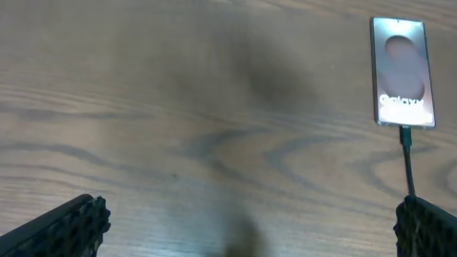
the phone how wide Something like 8.2 centimeters.
